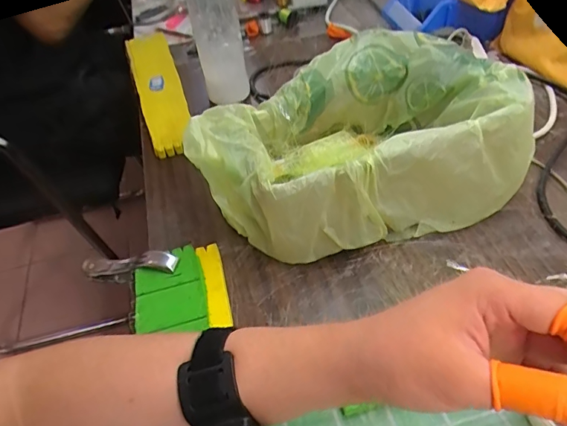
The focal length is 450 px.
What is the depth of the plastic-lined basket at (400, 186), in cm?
46.4
